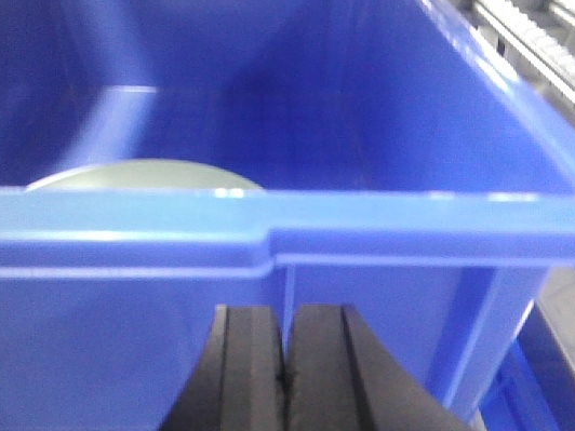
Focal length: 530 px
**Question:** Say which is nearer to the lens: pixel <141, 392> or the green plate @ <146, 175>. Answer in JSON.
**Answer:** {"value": "pixel <141, 392>"}

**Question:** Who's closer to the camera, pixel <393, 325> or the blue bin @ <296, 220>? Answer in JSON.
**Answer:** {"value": "blue bin @ <296, 220>"}

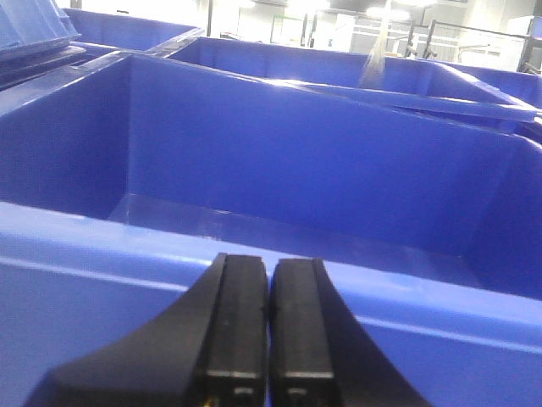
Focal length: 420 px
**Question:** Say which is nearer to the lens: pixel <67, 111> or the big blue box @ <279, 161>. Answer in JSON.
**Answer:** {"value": "pixel <67, 111>"}

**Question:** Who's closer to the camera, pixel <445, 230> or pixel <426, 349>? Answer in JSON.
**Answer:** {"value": "pixel <426, 349>"}

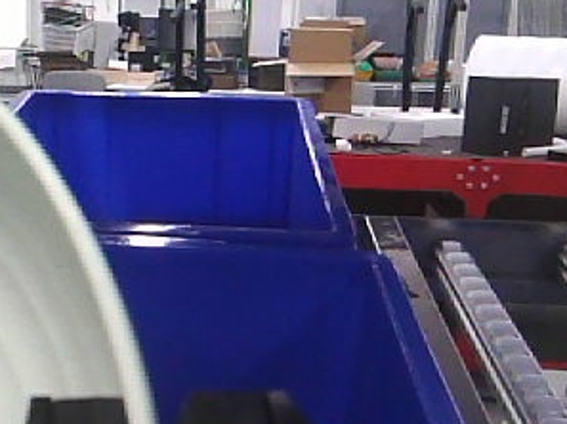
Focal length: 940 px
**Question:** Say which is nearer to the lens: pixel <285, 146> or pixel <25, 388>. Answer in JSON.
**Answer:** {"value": "pixel <25, 388>"}

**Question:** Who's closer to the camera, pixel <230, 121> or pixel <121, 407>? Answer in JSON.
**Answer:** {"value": "pixel <121, 407>"}

